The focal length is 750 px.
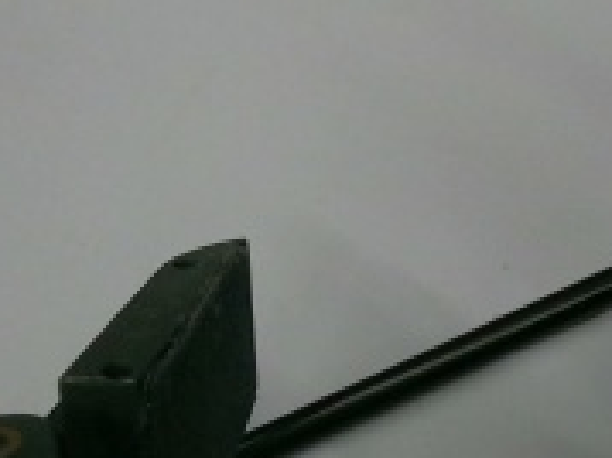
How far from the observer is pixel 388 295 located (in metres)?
0.13

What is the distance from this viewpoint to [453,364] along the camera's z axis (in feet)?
0.38

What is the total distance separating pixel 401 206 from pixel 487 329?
0.03 meters

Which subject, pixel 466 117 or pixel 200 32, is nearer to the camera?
pixel 466 117

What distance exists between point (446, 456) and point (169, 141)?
3.17 inches

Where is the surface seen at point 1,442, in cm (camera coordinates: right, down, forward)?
(-2.5, 1.8, 6.6)

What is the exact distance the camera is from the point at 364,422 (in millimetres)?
115

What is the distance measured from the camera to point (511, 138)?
0.452 ft

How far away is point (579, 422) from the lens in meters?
0.11

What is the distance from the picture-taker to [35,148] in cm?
15.5

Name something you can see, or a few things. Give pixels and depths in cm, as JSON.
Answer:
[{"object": "brush", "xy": [497, 336], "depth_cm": 11.6}]

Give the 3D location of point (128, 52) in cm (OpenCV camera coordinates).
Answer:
(-3.7, -3.7, 16.5)

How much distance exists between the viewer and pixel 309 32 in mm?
160

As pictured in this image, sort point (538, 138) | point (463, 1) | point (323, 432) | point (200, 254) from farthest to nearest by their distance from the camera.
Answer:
point (463, 1), point (538, 138), point (323, 432), point (200, 254)

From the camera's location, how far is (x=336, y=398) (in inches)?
4.58

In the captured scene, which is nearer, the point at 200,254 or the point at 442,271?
the point at 200,254

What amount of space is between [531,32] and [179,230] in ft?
0.27
